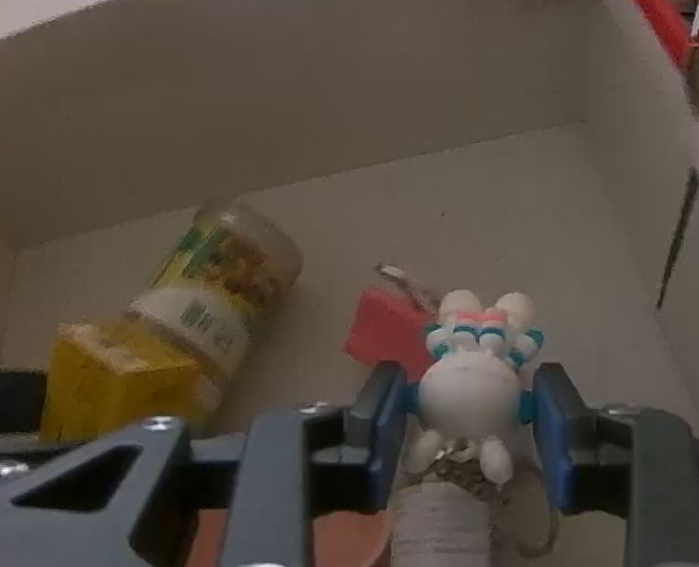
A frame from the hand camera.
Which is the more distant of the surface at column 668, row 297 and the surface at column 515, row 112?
The surface at column 515, row 112.

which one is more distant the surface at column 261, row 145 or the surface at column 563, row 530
The surface at column 261, row 145.

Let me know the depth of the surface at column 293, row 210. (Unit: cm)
29.6 cm.

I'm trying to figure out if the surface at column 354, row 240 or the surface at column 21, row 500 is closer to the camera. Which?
The surface at column 21, row 500.

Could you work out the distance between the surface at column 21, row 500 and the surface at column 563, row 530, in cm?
17.4 cm.

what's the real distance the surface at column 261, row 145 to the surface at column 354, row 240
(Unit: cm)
5.5 cm.

